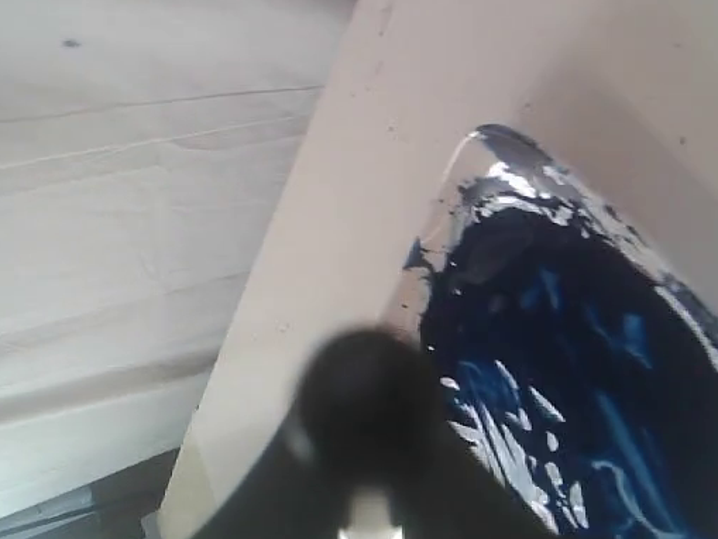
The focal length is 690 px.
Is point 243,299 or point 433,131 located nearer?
point 433,131

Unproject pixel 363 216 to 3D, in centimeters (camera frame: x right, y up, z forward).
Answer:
(0.3, 3.3, 43.8)

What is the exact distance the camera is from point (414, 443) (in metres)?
0.10

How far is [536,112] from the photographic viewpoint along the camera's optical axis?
0.932 feet

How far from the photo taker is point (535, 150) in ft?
0.86

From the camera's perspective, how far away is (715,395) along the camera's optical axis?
0.23 meters

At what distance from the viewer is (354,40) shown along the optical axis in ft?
1.32

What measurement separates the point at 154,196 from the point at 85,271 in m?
0.14

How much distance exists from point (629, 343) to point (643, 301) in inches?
0.79

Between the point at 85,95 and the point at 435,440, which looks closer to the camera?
the point at 435,440

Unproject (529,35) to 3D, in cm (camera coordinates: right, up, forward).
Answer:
(6.8, 9.4, 27.9)

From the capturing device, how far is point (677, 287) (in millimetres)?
225

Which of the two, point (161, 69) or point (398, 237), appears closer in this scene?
point (398, 237)

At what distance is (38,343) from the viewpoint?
2.881 feet

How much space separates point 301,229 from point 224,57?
15.7cm

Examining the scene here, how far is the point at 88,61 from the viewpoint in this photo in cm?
50.9

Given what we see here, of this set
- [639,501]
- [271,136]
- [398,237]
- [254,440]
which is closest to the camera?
[639,501]

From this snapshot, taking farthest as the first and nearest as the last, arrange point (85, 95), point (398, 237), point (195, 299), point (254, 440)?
point (195, 299) > point (254, 440) > point (85, 95) > point (398, 237)

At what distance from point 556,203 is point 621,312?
4.7cm

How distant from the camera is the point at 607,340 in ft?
0.88

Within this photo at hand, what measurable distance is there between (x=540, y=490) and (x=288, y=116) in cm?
43.3

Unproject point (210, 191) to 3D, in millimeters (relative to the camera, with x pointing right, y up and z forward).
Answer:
(-157, 83, 731)

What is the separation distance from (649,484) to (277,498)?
22.6 centimetres
